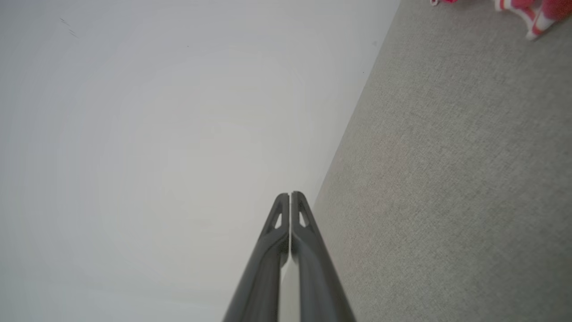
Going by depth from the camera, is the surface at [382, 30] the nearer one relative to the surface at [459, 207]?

No.

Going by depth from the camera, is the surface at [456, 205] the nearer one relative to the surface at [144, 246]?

Yes.

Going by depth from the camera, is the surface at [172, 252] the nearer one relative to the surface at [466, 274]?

No.

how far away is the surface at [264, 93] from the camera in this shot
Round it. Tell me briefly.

Relative to the camera, the surface at [264, 93] sits at a depth of 55 centimeters.

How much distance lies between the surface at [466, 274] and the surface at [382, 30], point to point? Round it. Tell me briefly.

The estimated distance from the surface at [382, 30] to the surface at [466, 274] is 52 centimeters.

